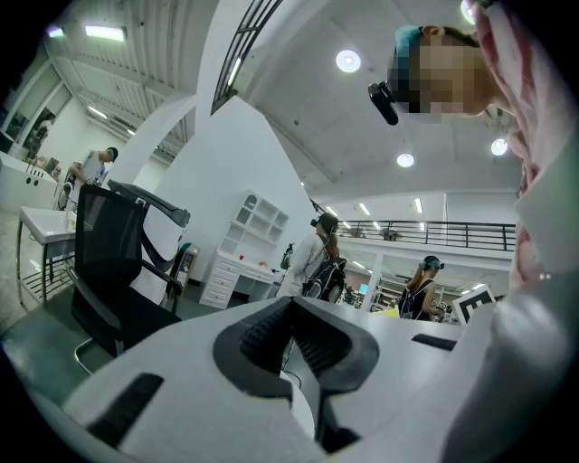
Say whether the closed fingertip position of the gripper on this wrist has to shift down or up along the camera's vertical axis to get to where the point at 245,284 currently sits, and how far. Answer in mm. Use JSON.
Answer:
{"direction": "down", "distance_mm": 985}

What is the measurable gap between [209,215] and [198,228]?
10.46 inches

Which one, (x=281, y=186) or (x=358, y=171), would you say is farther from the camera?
(x=358, y=171)

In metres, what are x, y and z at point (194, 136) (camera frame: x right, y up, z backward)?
(-1.577, 1.597, -1.749)

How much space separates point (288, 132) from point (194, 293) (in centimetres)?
647.7

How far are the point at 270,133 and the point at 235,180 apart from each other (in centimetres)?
136.0

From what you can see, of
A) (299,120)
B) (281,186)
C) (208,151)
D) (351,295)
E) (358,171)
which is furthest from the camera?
(351,295)

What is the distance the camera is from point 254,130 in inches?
91.46

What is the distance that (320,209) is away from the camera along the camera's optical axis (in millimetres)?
6014

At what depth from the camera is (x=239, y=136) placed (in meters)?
2.169

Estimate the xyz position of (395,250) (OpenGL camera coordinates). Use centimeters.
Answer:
(342.2, -62.3, -367.7)

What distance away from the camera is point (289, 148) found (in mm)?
5943

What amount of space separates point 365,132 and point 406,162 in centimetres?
185.7

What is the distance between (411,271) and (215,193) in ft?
23.740

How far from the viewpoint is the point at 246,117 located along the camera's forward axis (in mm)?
2198

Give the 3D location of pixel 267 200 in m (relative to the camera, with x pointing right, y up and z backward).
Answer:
(-0.375, 0.536, -2.351)

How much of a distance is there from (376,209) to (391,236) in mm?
2320

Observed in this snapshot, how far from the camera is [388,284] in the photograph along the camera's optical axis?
196.49 inches

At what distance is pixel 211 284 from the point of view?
1.599 metres

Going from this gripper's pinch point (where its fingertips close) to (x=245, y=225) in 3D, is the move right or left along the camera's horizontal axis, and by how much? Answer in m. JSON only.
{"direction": "left", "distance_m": 0.709}

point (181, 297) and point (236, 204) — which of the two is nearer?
point (181, 297)

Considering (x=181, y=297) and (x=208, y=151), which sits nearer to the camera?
(x=181, y=297)

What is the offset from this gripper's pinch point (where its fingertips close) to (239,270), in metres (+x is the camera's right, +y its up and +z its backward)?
(-0.700, -0.512, -1.698)

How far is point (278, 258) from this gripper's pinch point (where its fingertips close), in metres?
2.644

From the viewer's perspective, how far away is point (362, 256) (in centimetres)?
553.3

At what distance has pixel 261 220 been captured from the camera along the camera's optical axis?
2.368 m

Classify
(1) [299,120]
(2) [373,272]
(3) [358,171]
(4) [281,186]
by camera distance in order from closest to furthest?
(4) [281,186], (2) [373,272], (1) [299,120], (3) [358,171]
